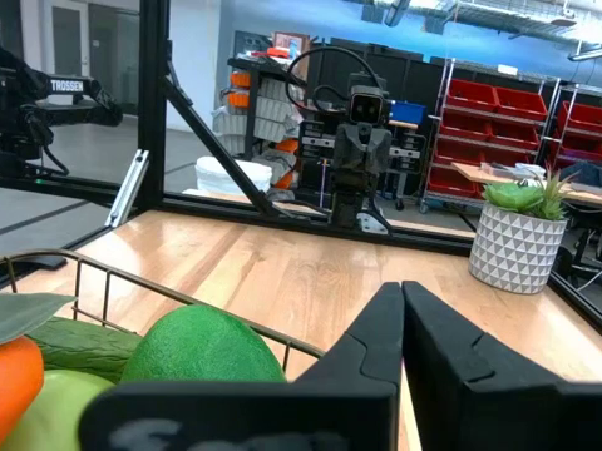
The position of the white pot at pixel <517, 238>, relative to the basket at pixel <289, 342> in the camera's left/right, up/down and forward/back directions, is 27.7cm right, 4.2cm up and 41.2cm forward.
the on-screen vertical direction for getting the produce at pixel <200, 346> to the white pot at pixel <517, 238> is up
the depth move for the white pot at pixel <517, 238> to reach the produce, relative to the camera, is closer
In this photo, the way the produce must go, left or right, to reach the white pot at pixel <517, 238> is right.
